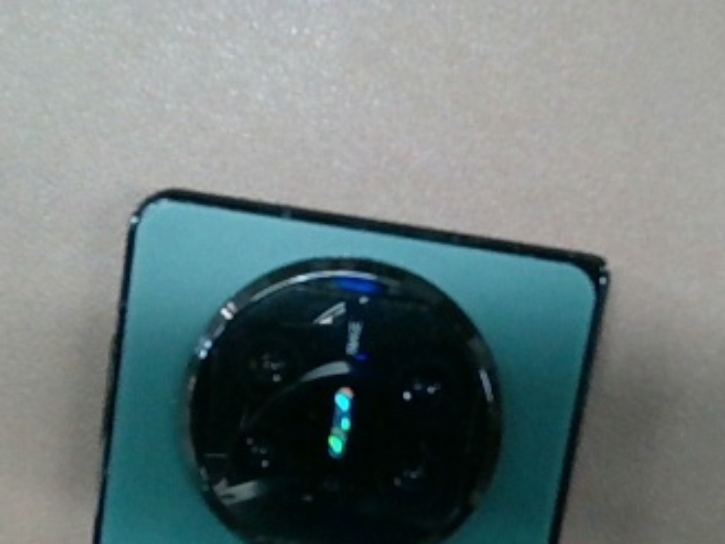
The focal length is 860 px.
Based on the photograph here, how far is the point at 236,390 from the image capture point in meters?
0.12

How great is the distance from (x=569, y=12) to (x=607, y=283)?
0.137 ft

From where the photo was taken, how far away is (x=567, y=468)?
127mm

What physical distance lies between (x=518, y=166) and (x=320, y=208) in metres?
0.03

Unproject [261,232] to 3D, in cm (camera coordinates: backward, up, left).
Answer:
(-12.5, 0.6, 1.5)

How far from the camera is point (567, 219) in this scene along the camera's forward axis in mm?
134

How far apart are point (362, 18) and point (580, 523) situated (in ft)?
0.29

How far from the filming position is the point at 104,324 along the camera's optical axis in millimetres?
137

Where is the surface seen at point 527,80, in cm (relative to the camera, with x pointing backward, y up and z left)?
(-13.3, 2.9, -2.6)

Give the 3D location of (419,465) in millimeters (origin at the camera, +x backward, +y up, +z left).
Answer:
(-121, -28, -8)

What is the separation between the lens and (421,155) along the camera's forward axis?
13.4 centimetres

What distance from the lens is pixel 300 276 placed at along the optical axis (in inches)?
4.81

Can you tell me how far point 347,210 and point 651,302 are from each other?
50mm

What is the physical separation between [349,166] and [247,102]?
0.061 feet

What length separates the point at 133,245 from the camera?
127mm

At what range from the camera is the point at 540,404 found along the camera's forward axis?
124mm

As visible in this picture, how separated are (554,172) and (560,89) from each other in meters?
0.01

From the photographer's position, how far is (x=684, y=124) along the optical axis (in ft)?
0.44
